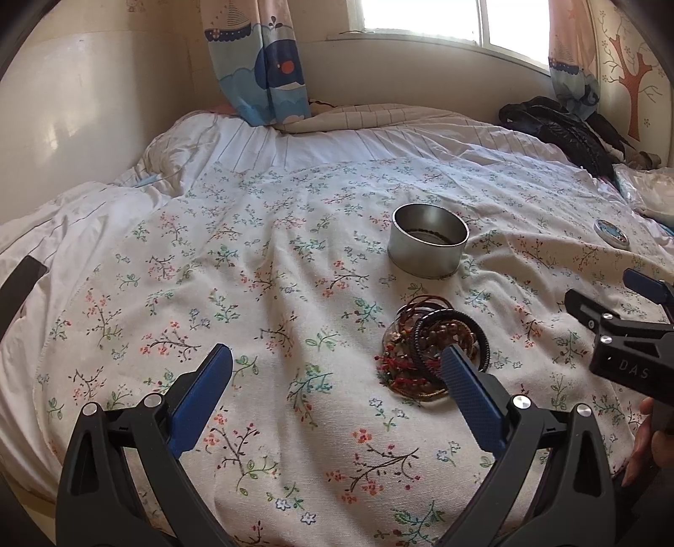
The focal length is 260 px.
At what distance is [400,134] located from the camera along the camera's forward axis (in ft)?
2.44

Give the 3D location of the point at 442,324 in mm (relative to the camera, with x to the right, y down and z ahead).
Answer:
(94, 43, 209)

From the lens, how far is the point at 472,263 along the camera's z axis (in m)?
0.31

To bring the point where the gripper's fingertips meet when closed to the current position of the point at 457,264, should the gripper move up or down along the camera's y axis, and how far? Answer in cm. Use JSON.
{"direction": "up", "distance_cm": 4.7}

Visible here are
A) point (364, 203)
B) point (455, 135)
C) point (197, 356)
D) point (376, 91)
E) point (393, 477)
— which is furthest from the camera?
point (376, 91)

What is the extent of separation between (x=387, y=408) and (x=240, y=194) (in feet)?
1.61

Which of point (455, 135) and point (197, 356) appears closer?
point (197, 356)

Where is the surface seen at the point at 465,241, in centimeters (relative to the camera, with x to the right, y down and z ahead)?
(15.2, -3.8, 27.5)

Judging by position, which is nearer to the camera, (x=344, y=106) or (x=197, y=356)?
(x=197, y=356)

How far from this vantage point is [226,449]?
14.8cm

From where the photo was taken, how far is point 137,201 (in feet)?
1.25

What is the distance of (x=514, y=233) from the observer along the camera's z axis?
295mm

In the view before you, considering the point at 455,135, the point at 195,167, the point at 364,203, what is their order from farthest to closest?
the point at 455,135
the point at 195,167
the point at 364,203

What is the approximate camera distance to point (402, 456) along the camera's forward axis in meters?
0.13

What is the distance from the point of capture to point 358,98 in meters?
0.94

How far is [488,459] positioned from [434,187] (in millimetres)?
461

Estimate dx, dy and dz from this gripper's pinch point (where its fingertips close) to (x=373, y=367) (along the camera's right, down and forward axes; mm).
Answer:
(33, 44, 78)

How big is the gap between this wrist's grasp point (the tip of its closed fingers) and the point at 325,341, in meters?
0.09

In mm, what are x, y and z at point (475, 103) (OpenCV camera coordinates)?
(668, -810, 901)

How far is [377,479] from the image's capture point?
0.12m

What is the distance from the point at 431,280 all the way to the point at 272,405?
0.22 meters

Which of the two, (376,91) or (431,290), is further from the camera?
(376,91)

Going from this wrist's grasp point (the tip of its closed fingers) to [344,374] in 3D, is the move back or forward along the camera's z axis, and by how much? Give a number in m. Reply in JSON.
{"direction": "forward", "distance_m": 0.053}

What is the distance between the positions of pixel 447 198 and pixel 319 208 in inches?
8.42

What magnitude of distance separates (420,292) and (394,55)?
1123 millimetres

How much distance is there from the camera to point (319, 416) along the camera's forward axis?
6.16 inches

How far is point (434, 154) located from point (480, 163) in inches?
5.44
